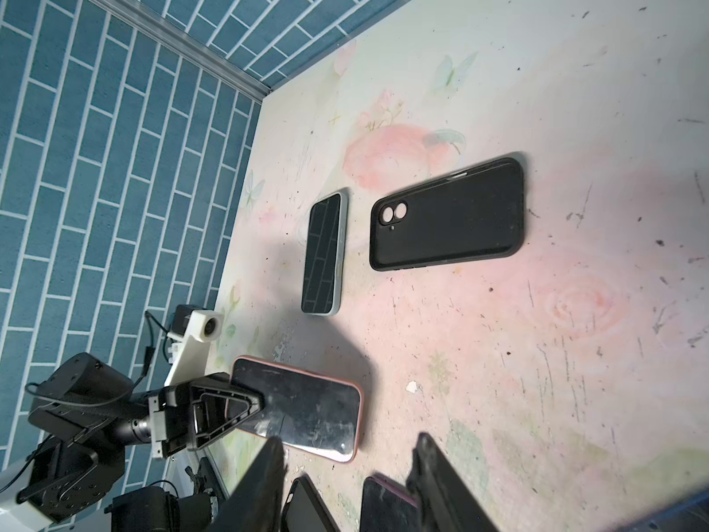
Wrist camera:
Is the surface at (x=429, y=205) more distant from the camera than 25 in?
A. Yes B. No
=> B.
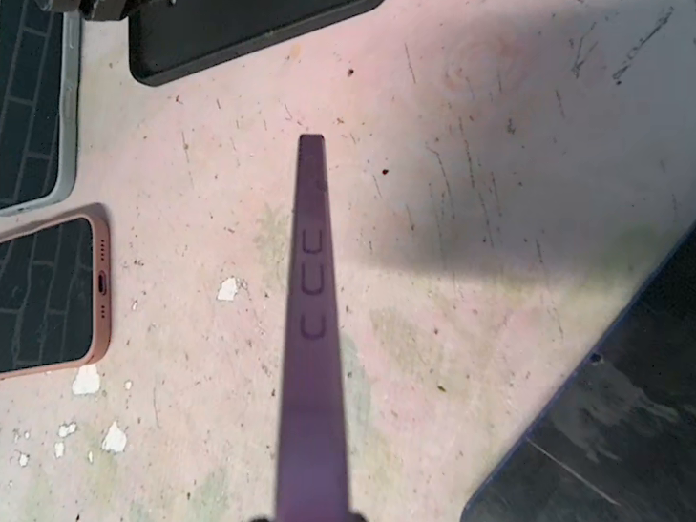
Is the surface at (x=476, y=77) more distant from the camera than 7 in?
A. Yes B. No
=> A.
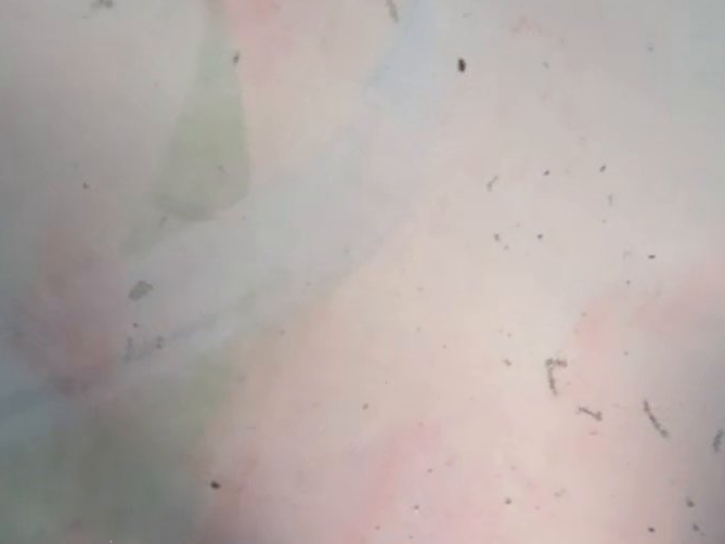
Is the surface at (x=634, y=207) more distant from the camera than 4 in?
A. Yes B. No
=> A.
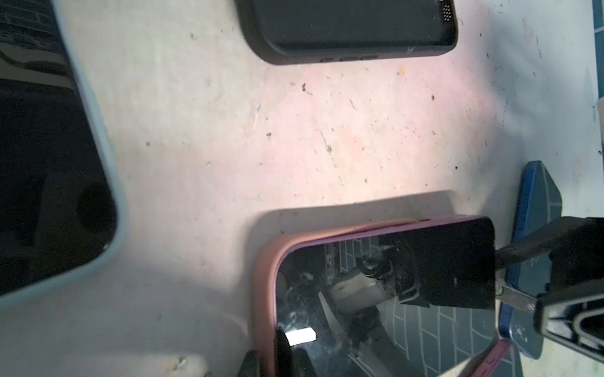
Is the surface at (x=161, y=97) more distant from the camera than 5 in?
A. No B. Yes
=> A.
